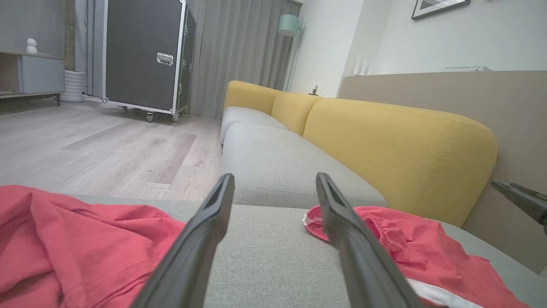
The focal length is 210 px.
<question>the camera and the point at <281, 40> more than 200 centimeters apart? Answer yes or no.</question>
<answer>Yes</answer>
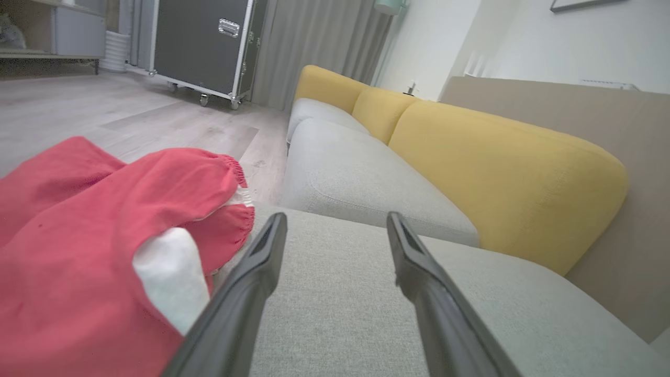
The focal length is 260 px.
<question>the camera and the point at <469, 241> more than 50 centimeters apart? Answer yes or no.</question>
<answer>Yes</answer>
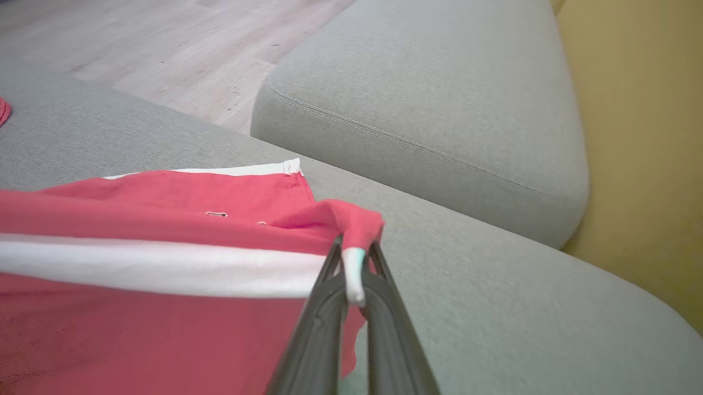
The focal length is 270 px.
<question>the camera and the point at <56, 357> more than 35 centimeters apart? Answer yes or no.</question>
<answer>No</answer>
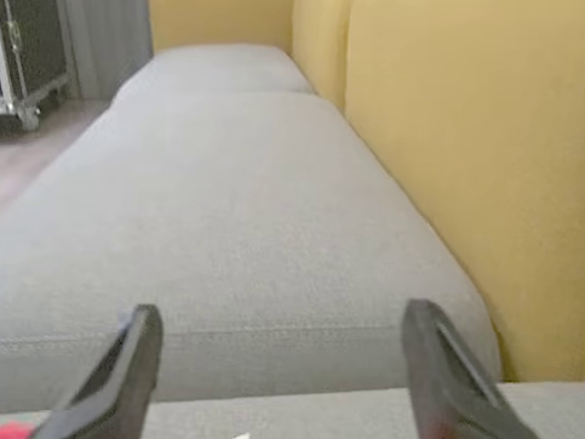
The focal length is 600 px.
<question>the camera and the point at <554, 166> more than 70 centimeters apart? Answer yes or no.</question>
<answer>No</answer>
